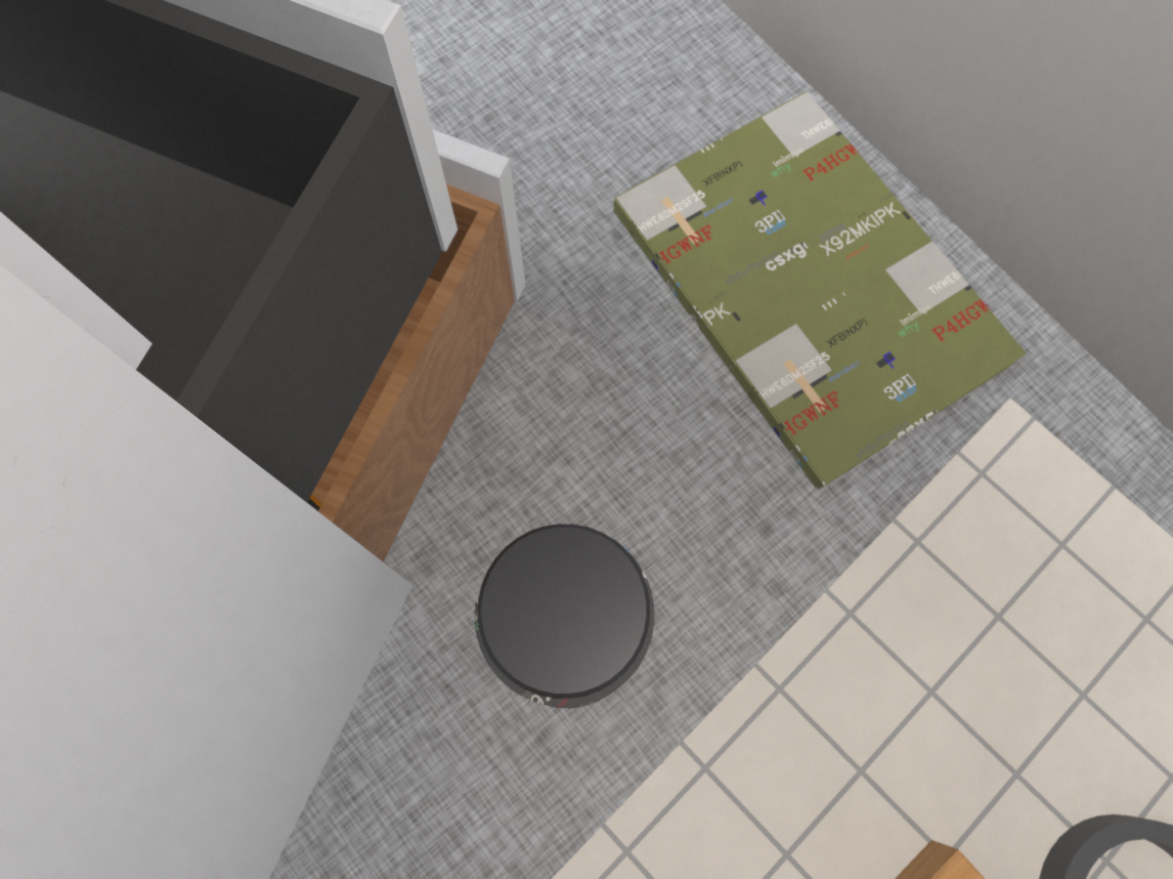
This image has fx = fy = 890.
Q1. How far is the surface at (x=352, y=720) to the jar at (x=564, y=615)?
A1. About 17.2 cm

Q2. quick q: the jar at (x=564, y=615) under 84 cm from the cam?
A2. Yes

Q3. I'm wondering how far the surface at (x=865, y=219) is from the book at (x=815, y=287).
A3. About 6.0 cm

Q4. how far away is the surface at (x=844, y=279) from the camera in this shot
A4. About 55.3 cm

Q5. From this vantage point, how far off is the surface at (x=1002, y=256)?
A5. About 90.8 cm

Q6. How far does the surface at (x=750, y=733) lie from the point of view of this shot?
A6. About 48.8 cm

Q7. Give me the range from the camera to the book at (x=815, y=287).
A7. About 55.1 cm

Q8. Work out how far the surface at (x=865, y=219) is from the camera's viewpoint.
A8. About 56.5 cm

